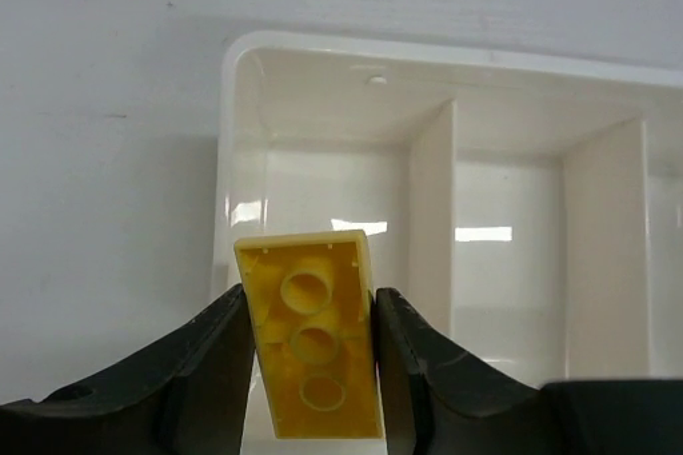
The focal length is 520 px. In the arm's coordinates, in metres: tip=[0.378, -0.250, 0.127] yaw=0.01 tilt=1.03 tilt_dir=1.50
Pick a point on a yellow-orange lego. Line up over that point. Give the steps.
Yellow-orange lego: pixel (307, 283)
Going straight down, the gripper lands at: (324, 297)
Offset right in the image ≈ -0.005 m
Offset up in the image ≈ 0.003 m
Image right, in the arm's axes = (cos(yaw), sin(yaw)) = (cos(0.01), sin(0.01)) = (1.000, 0.010)
Image up, in the arm's axes = (-sin(yaw), cos(yaw)) = (-0.010, 1.000)
Move = offset right · image right + offset up · image up = -0.005 · (1.000, 0.010) + 0.003 · (-0.010, 1.000) = (-0.005, 0.003) m
Target = tip + move = (0.378, -0.250) + (-0.005, 0.003) = (0.373, -0.247) m
Length of the move = √((-0.005)² + 0.003²) = 0.006 m
Already lined up (within 0.02 m)? 0.006 < 0.02, so yes
